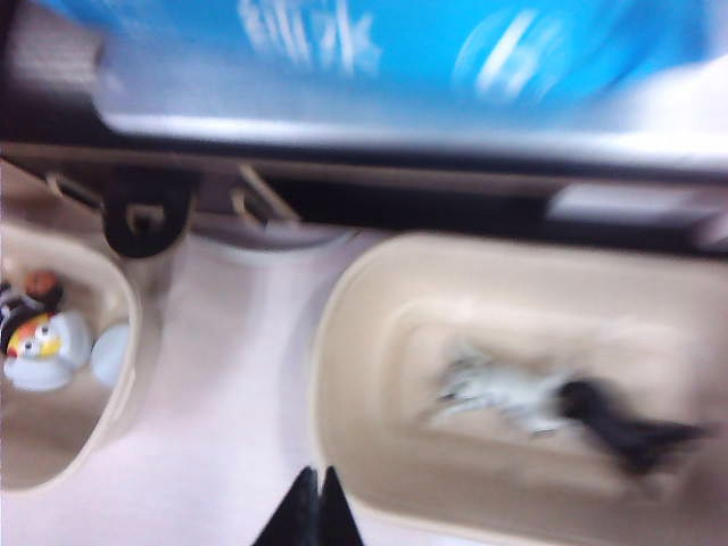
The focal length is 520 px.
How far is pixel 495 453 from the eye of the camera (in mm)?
244

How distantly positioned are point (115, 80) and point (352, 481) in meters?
0.17

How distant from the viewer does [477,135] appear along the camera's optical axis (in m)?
0.16

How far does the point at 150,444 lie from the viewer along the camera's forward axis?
0.892 ft

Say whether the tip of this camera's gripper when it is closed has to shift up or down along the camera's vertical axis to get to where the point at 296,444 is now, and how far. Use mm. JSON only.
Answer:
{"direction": "down", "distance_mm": 50}

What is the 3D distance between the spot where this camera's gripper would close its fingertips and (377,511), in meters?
0.12

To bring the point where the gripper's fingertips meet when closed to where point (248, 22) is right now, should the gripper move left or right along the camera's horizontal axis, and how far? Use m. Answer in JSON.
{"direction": "left", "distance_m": 0.025}

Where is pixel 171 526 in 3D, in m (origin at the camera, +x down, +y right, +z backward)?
(0.127, -0.100, -0.260)

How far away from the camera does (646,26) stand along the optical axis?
121mm

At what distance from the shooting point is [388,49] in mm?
139

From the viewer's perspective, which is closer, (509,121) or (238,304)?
(509,121)

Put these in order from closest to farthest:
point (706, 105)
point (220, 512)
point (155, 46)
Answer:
1. point (706, 105)
2. point (155, 46)
3. point (220, 512)

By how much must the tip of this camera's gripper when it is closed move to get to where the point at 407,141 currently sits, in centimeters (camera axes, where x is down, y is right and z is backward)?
(-7.8, 2.1, -6.6)

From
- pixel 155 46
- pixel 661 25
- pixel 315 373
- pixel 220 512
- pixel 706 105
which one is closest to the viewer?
pixel 661 25

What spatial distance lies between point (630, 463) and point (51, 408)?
29.2 centimetres

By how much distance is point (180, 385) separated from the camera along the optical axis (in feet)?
0.91

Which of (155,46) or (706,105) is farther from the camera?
(155,46)

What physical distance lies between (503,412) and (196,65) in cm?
19.8

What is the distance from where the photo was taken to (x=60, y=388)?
282 millimetres

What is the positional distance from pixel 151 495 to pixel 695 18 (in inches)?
11.55

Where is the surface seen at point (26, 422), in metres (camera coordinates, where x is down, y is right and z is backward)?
(0.081, -0.184, -0.277)

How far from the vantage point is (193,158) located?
0.18 meters

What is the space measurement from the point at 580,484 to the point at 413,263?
4.87 inches

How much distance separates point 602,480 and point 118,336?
0.25 meters

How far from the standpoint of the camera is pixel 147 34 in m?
0.16

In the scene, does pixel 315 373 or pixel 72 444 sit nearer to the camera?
pixel 315 373

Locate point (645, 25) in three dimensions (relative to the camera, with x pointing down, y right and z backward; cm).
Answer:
(-5.7, 6.4, -12.1)
